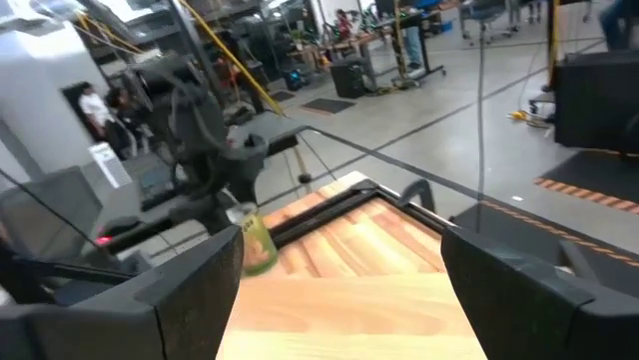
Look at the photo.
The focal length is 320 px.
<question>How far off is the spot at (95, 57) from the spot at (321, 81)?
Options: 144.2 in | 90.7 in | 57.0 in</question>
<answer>144.2 in</answer>
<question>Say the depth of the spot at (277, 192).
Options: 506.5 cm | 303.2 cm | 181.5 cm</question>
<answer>303.2 cm</answer>
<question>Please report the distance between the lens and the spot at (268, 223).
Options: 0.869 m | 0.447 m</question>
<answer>0.869 m</answer>
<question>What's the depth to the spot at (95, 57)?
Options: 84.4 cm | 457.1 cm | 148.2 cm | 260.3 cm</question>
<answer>457.1 cm</answer>
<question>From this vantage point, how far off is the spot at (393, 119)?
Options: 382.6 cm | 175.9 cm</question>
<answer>382.6 cm</answer>
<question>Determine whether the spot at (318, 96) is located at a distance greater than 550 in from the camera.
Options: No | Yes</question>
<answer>No</answer>
